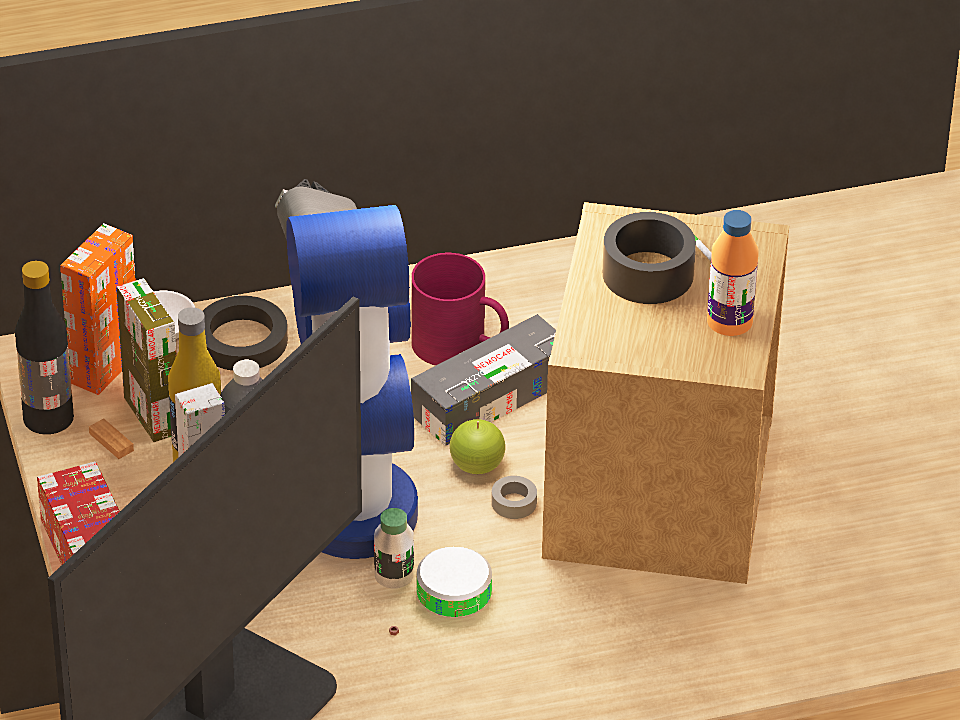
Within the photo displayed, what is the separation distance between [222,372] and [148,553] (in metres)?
0.733

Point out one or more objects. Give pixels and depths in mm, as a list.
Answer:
- bottle [393, 550]: 4164 mm
- block [111, 438]: 4365 mm

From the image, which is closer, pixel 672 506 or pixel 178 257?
pixel 672 506

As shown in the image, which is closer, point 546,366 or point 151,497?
point 151,497

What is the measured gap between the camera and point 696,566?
421.2cm

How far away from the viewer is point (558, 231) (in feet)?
16.230

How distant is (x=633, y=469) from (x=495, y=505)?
229 mm

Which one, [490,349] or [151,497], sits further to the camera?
[490,349]

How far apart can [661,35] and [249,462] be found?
114.6cm

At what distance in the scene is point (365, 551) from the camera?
4.227 metres

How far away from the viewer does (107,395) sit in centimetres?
443.8

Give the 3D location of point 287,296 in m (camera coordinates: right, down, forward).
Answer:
(-0.237, -0.078, 4.575)

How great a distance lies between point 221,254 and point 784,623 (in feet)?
3.363

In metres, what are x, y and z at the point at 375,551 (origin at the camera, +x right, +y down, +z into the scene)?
(-0.118, 0.215, 4.185)

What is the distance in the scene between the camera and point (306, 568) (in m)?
4.227

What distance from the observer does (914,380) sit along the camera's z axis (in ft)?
14.682

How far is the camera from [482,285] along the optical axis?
4.434 metres

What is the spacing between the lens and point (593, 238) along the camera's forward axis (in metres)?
4.203
